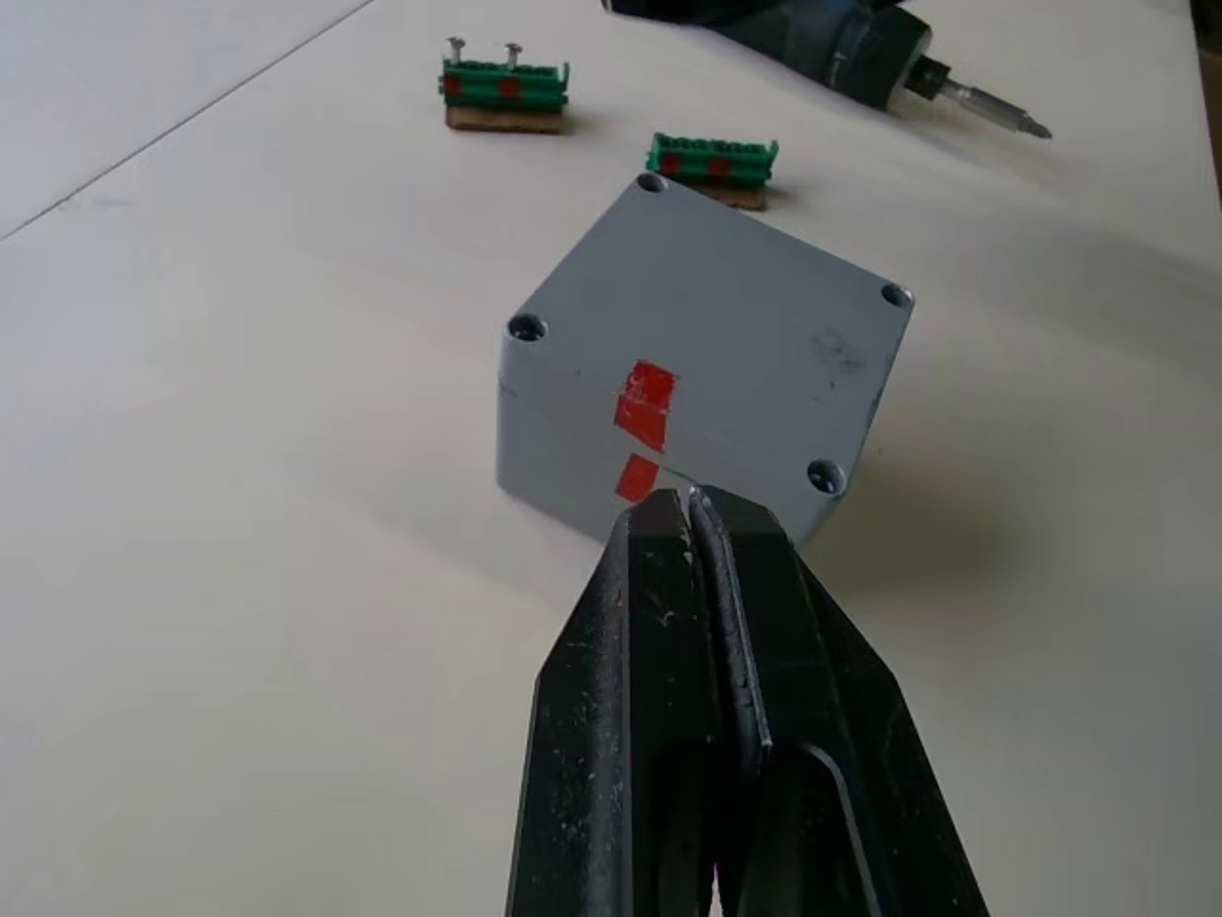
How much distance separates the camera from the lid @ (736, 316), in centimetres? 17.3 centimetres
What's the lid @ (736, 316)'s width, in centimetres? 7.8 centimetres
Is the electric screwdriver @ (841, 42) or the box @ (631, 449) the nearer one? The box
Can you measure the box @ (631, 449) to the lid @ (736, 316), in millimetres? 40 millimetres
